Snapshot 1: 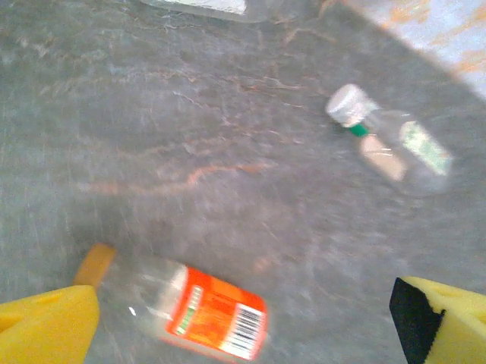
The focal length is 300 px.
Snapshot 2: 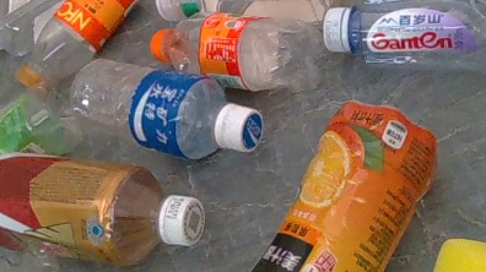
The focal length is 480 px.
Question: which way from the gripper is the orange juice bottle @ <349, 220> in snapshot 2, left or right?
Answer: right

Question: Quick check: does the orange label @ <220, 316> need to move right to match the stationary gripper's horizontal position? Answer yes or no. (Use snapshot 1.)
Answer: yes

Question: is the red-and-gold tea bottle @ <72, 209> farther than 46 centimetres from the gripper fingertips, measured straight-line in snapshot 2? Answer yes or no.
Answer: no

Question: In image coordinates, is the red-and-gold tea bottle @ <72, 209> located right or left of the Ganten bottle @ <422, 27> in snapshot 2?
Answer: left

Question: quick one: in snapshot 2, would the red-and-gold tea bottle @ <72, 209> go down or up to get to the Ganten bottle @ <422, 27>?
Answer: up

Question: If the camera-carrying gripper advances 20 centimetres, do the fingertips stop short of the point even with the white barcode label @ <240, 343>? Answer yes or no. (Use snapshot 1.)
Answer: no

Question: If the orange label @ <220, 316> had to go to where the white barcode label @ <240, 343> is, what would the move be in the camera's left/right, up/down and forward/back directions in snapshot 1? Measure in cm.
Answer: right 1.5 centimetres / down 2.3 centimetres / forward 0.4 centimetres

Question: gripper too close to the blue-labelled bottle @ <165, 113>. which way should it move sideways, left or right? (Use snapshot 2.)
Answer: right

